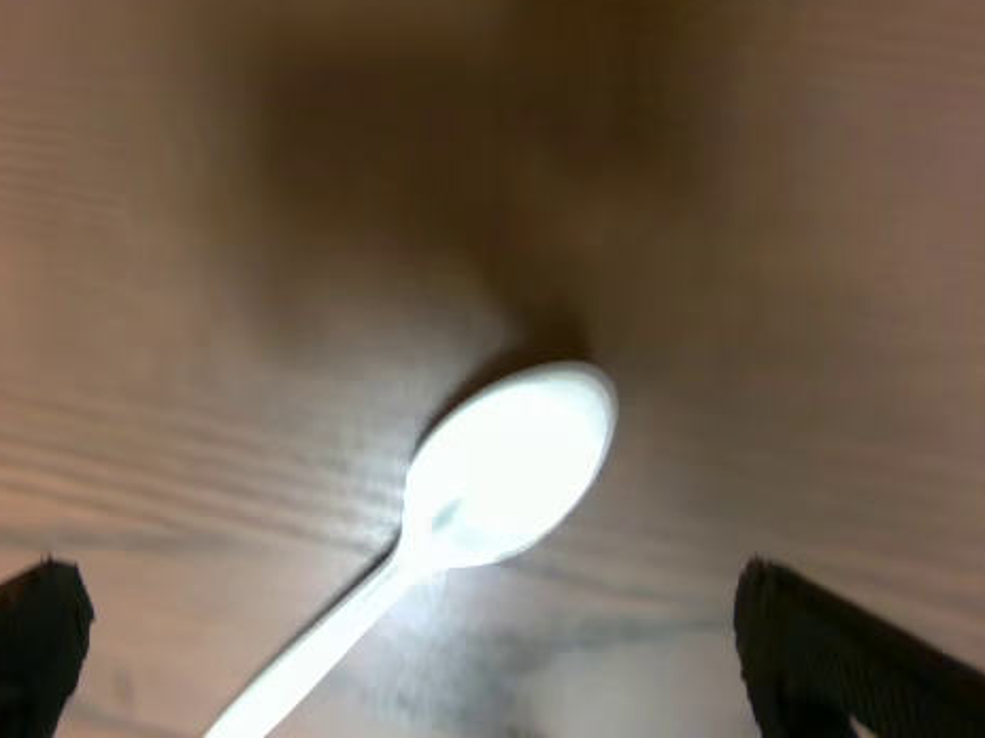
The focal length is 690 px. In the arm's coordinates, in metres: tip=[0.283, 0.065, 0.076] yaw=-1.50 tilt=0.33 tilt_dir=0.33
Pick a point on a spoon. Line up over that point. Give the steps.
Spoon: at (509, 458)
Going straight down, the gripper lands at: (429, 445)
Offset right in the picture ≈ 0.021 m
Offset up in the picture ≈ -0.002 m
Picture right, in the arm's axes = (cos(yaw), sin(yaw)) = (cos(-1.50), sin(-1.50)) = (0.071, -0.997)
Picture up, in the arm's axes = (-sin(yaw), cos(yaw)) = (0.997, 0.071)
Move = offset right * picture right + offset up * picture up = 0.021 * (0.071, -0.997) + (-0.002) * (0.997, 0.071) = (-0.001, -0.021) m
Target = tip + move = (0.283, 0.065) + (-0.001, -0.021) = (0.282, 0.044) m
Length of the move = sqrt((-0.001)^2 + (-0.021)^2) = 0.021 m
Lined up before moving (within 0.02 m)? 0.021 >= 0.02, so no
